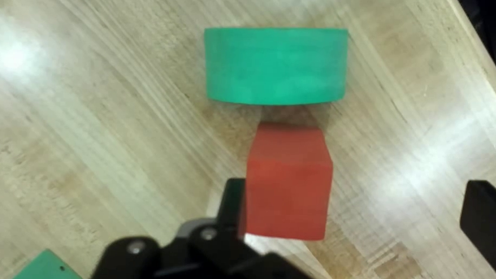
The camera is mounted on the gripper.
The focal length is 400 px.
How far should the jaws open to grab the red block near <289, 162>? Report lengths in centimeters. That'd be about 3.6 centimeters.
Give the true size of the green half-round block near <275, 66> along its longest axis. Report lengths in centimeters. Approximately 7.6 centimeters.
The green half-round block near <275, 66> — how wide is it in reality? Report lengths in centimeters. About 3.7 centimeters.
